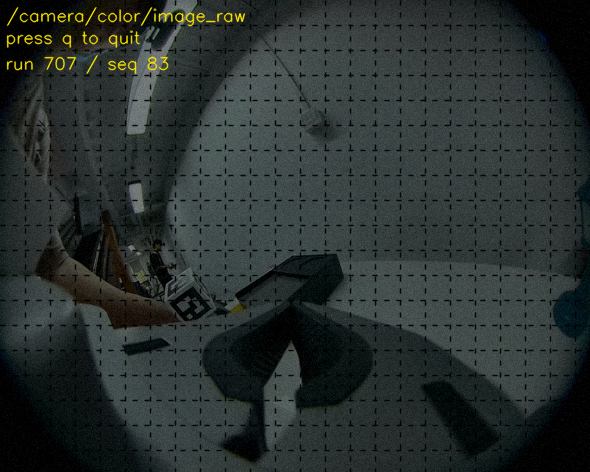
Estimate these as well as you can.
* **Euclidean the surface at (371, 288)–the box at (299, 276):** 7.3 in
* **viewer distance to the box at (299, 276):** 14.2 in
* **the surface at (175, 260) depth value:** 128.9 in
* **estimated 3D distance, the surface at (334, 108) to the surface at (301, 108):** 6.3 in
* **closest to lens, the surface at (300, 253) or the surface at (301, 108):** The surface at (301, 108)
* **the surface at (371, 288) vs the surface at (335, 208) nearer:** The surface at (371, 288)
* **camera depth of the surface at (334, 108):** 18.1 in
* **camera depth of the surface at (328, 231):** 26.6 in
